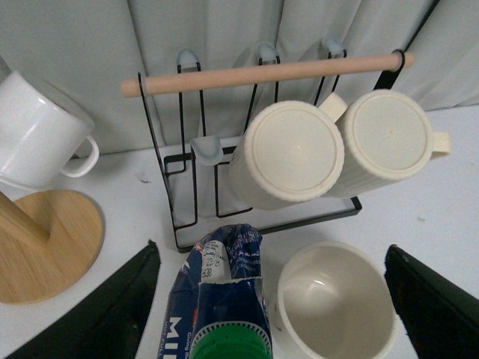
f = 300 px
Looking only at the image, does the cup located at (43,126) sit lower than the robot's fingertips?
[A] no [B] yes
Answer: A
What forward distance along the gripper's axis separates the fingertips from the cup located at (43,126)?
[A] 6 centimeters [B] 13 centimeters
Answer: B
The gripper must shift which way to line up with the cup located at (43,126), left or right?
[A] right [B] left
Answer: B
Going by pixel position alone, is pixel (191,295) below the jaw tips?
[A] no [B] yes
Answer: B
